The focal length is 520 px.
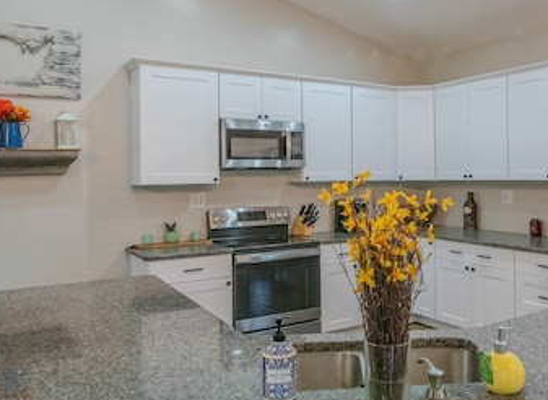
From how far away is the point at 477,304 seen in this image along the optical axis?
13.4ft

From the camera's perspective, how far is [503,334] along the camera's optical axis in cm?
136

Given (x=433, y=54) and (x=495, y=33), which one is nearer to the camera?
(x=495, y=33)

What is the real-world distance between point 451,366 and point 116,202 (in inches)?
124

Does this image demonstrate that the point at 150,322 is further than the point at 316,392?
Yes

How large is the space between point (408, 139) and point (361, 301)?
4.11m

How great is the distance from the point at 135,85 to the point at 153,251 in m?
1.25

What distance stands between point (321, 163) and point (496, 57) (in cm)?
197

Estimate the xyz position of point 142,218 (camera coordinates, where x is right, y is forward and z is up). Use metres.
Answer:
(-1.00, 4.38, -0.13)

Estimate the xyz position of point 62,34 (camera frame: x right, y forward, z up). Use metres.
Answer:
(-1.50, 4.06, 1.21)

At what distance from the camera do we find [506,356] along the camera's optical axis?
4.23ft

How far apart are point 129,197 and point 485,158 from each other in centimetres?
296

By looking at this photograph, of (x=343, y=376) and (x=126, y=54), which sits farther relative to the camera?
(x=126, y=54)

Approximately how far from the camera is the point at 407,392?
1118mm

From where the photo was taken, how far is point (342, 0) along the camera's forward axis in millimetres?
4509

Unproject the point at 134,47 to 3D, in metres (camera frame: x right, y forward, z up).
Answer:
(-1.07, 4.29, 1.21)

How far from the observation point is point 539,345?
1.64m

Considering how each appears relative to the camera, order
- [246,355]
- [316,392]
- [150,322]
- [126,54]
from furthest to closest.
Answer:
[126,54]
[150,322]
[246,355]
[316,392]

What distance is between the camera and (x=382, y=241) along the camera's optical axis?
101 cm

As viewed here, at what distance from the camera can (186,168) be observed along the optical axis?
13.7 ft

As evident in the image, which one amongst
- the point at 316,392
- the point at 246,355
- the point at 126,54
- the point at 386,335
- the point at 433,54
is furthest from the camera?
the point at 433,54

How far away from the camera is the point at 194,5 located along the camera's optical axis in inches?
176

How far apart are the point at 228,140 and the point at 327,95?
105cm
